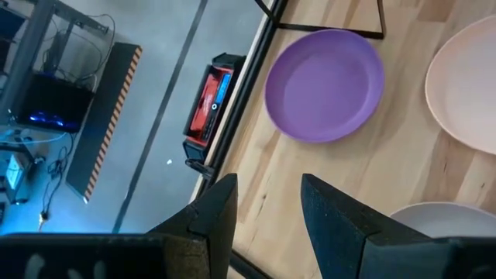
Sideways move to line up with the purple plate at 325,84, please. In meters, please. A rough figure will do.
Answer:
About 0.12 m to the right, I think.
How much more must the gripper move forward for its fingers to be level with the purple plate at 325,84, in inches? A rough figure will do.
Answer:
Close to 14 in.
